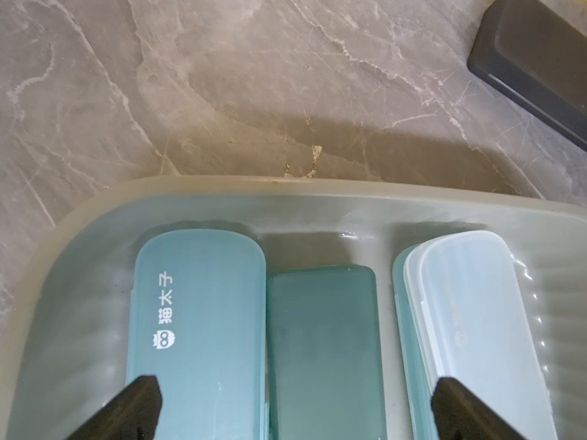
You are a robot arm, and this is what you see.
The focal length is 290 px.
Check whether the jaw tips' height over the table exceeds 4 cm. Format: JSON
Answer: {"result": true}
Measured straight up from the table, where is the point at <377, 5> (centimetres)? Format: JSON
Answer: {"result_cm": 0.0}
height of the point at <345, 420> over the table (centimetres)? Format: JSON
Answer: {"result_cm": 2.9}
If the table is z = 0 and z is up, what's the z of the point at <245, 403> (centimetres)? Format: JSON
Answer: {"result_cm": 2.6}
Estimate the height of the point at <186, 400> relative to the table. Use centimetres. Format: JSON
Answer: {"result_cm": 2.6}
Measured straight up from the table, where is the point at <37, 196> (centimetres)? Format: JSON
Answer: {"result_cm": 0.0}
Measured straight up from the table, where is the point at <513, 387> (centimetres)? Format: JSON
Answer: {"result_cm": 3.8}
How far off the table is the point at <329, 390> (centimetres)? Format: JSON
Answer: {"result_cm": 2.9}
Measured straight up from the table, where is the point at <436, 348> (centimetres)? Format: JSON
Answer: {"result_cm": 3.5}
